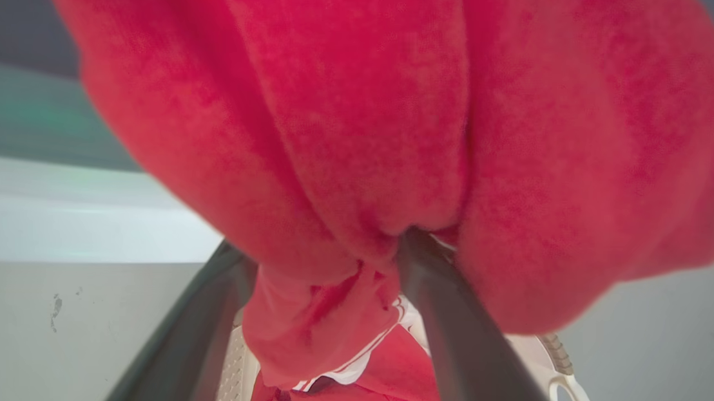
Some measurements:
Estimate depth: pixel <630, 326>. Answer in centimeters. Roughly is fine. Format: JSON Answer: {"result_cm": 44}
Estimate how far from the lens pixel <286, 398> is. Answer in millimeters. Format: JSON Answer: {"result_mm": 313}
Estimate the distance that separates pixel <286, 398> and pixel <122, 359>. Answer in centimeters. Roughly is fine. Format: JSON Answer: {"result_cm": 18}
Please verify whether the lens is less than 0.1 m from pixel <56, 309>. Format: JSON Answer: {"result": false}
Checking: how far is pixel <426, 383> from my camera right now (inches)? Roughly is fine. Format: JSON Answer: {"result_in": 13}
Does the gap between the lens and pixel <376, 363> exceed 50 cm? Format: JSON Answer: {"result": false}
